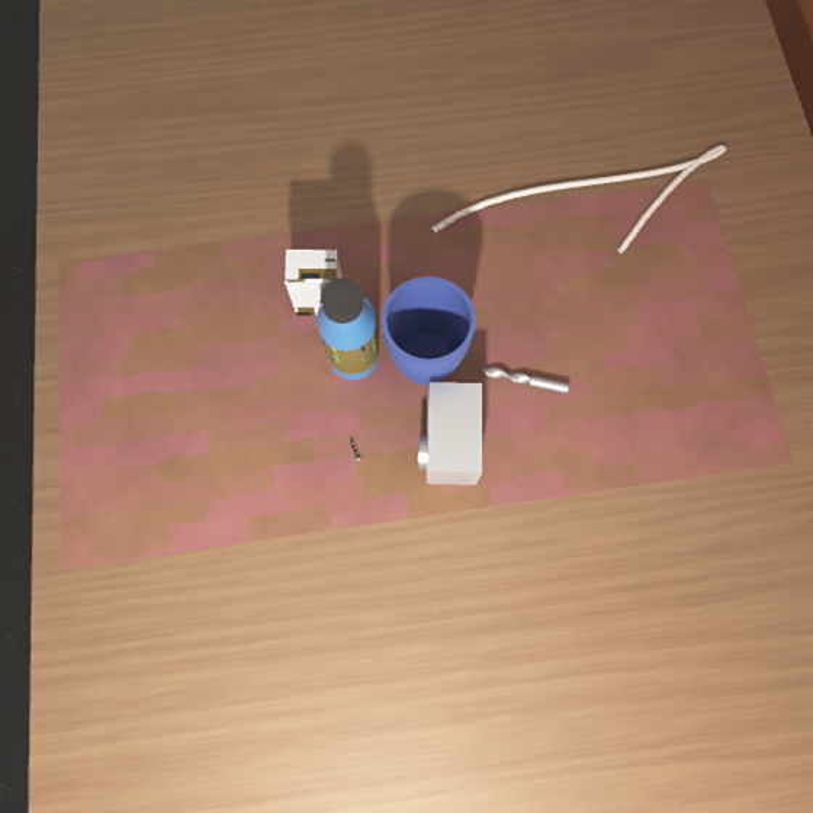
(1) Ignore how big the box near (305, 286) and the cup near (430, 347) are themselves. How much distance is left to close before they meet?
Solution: Around 2 in.
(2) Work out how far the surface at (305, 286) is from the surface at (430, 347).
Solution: Around 5 in.
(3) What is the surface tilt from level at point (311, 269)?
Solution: Around 0°.
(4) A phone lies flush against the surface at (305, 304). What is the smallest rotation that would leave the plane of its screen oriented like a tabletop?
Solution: Around 90°.
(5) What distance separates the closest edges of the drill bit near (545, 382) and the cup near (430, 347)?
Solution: Around 1 in.
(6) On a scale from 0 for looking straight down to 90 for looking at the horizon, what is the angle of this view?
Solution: Around 16°.
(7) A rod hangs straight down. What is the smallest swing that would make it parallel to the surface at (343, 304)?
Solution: Around 90°.
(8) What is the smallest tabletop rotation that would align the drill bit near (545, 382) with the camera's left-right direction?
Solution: Around 13°.
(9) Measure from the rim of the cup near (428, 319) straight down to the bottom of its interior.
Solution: Around 3 in.
